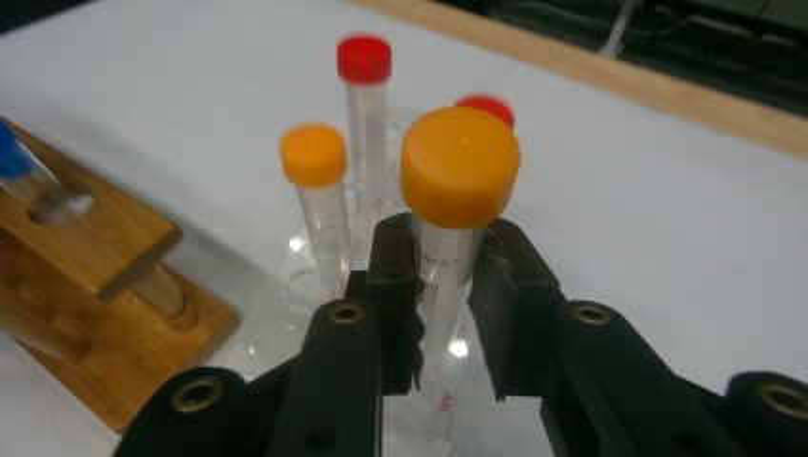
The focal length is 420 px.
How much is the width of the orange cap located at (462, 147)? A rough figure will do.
16 mm.
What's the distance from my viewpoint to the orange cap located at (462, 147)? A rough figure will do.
57 mm.
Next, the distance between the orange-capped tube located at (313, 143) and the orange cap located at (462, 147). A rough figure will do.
82 mm.
